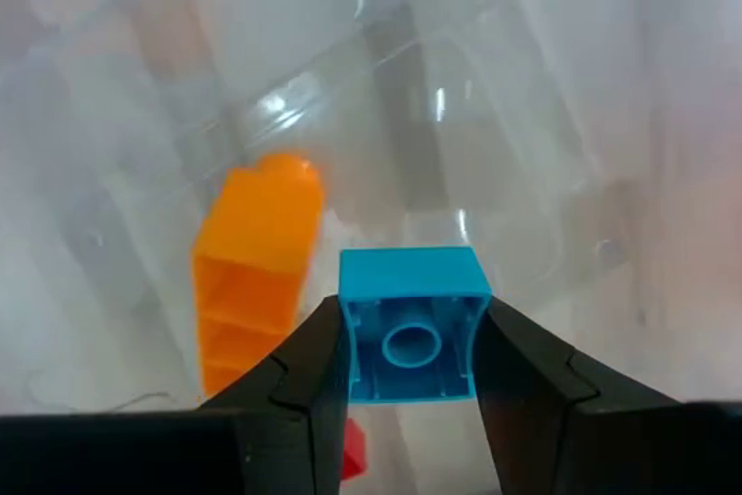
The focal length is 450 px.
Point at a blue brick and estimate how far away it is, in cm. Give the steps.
Position in the image: (410, 343)
Edge pixels: (414, 247), (419, 402)
Size in pixels = √((419 - 414)² + (402 - 247)²) = 155 px
Actual size ≈ 3.5 cm
Depth = focal length × actual size / size in pixels = 450 × 3.5 / 155 = 10.2 cm
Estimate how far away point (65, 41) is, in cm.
16.1
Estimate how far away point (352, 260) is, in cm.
10.3
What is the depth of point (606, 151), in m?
0.180
